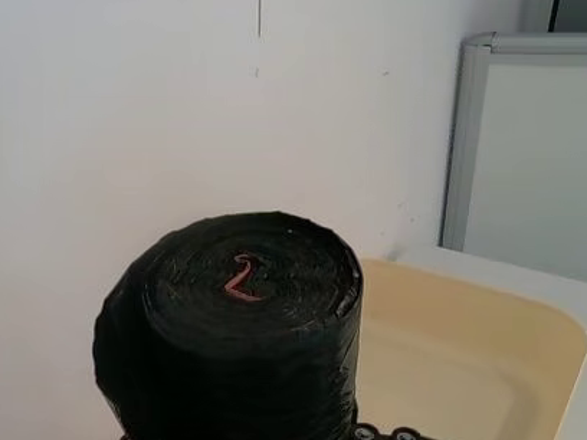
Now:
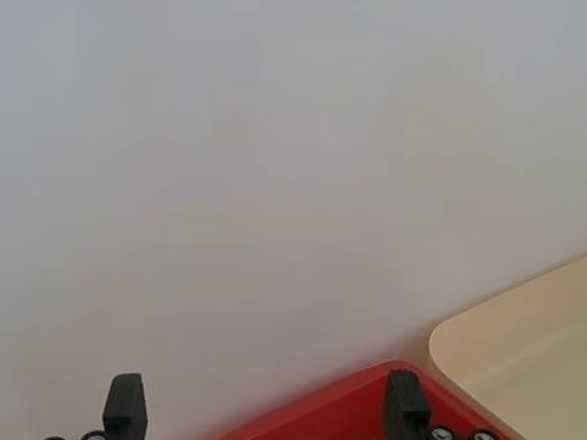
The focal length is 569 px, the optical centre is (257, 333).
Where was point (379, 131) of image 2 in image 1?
out of view
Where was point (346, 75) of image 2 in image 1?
out of view
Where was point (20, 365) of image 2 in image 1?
out of view
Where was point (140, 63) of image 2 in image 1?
out of view
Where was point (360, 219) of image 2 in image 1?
out of view
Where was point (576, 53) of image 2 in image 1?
[181, 125]
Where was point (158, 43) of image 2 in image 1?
out of view
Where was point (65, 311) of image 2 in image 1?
out of view
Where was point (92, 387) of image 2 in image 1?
out of view
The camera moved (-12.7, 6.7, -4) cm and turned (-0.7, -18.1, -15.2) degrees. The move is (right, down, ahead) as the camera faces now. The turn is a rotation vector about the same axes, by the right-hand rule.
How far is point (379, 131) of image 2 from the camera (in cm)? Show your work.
Match in image 1: out of view, so can't triangulate
Depth: about 35.3 cm
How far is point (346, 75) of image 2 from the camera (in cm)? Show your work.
Match in image 1: out of view, so can't triangulate
Depth: about 32.1 cm
